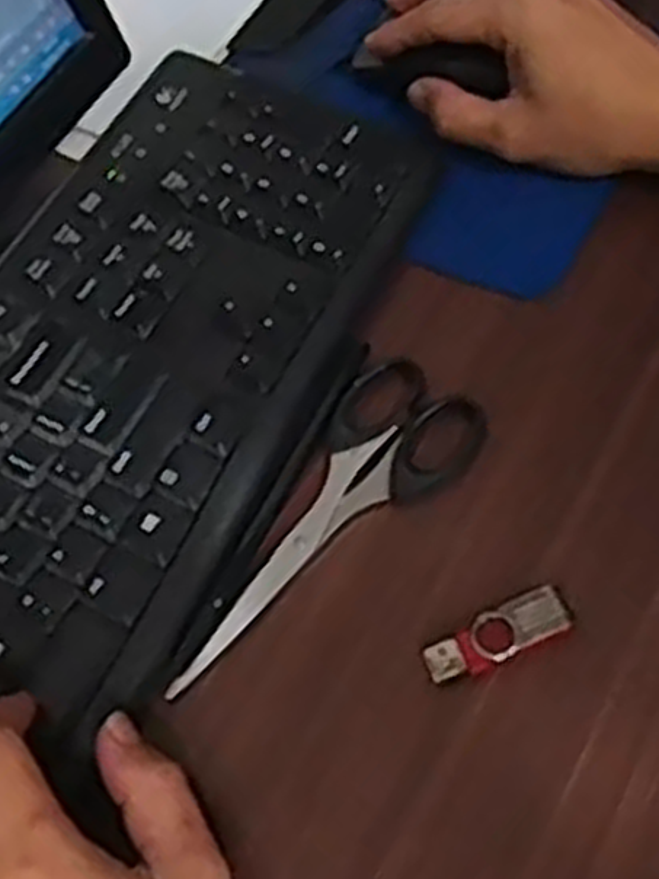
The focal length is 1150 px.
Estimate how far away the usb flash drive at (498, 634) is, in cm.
40.5
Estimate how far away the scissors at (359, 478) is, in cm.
43.9
